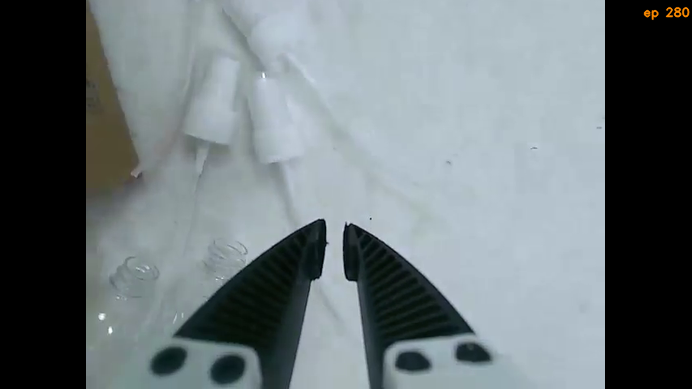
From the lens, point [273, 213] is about 0.200 meters away.
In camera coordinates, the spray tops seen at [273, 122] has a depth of 0.179 meters.
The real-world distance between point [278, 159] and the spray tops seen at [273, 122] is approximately 0.018 meters.
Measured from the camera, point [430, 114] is 0.191 meters away.
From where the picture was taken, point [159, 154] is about 0.192 meters away.
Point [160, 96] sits 0.186 meters from the camera.
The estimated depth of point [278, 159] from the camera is 0.181 meters.
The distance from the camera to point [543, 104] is 0.192 meters.
